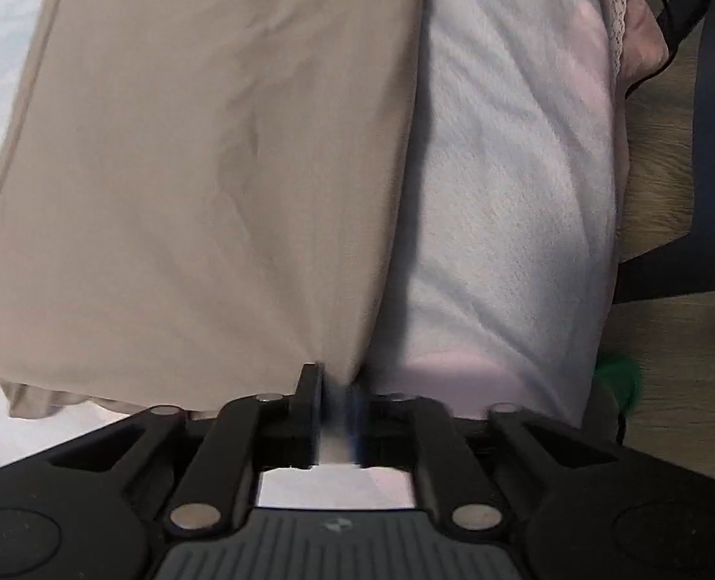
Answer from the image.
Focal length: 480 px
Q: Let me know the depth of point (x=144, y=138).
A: 191 mm.
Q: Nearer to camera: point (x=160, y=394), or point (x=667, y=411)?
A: Point (x=160, y=394).
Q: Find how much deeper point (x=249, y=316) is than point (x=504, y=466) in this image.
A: 87 mm.
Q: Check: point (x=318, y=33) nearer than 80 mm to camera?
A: No.
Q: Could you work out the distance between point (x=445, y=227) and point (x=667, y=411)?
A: 672 mm.
